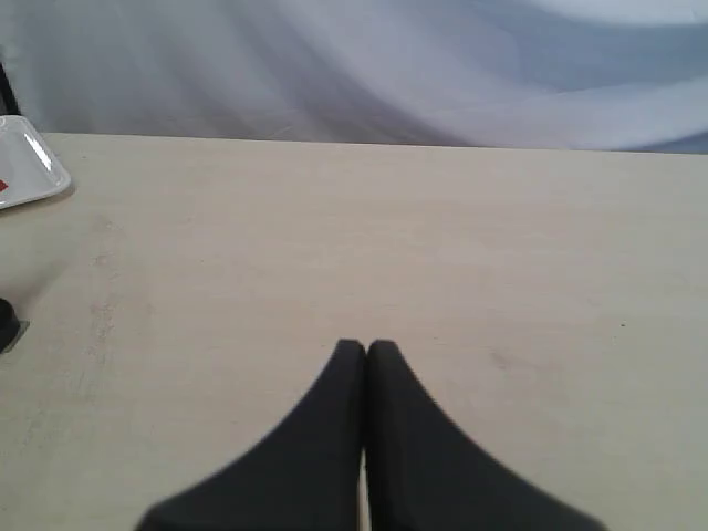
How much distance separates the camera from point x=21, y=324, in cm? about 39.2 centimeters
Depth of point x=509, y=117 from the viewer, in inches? about 45.7 inches
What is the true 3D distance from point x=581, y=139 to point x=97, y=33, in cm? about 102.5 centimeters
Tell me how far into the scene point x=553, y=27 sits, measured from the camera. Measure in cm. about 105.3 centimeters
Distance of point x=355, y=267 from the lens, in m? about 0.457 meters
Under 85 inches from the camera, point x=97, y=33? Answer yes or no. yes
